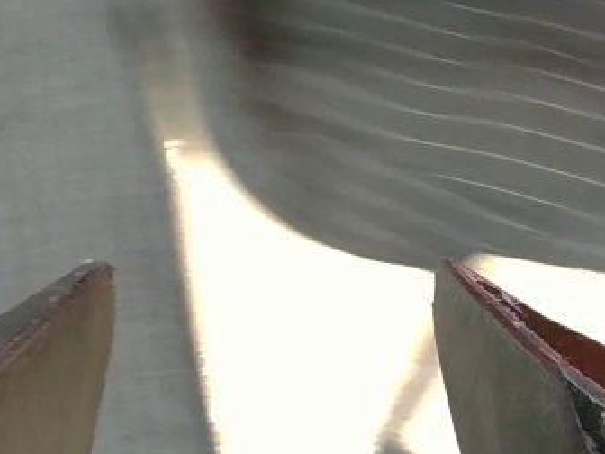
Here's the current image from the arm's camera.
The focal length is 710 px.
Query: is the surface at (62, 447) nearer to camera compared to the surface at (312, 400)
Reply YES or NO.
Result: YES
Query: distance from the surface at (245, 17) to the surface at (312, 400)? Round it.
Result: 6 inches
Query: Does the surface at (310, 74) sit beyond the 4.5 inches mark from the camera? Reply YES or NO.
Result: YES
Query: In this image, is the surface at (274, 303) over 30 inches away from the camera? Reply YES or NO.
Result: NO
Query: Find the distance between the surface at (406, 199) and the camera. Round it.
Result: 11 inches
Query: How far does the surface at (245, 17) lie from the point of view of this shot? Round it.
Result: 11 inches
